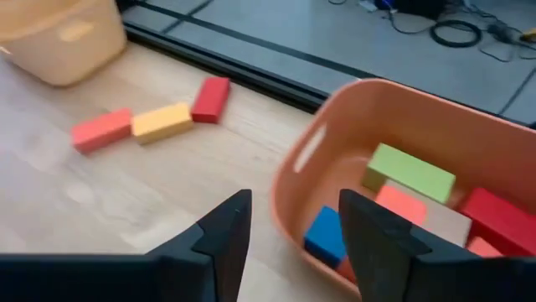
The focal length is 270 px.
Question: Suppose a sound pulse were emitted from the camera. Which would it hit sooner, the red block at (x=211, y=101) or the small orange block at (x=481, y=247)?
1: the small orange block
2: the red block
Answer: 1

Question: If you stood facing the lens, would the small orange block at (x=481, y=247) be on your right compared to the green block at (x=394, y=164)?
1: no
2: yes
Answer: 1

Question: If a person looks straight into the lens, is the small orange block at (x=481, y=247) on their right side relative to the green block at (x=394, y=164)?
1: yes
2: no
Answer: 2

